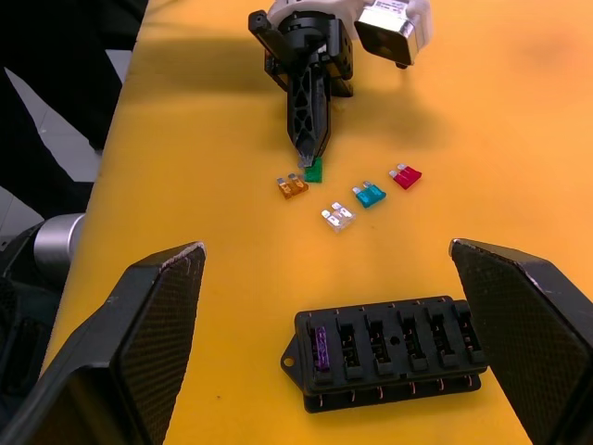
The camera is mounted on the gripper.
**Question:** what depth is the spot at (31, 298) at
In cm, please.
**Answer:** That's 30 centimeters.

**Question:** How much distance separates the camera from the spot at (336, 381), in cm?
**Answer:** I'd estimate 16 centimeters.

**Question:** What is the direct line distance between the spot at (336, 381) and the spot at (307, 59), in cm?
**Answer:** 22 centimeters or so.

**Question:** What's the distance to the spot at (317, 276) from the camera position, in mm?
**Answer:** 221 millimeters from the camera.

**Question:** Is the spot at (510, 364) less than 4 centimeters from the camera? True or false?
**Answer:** false

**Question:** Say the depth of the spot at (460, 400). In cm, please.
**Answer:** Approximately 19 centimeters.

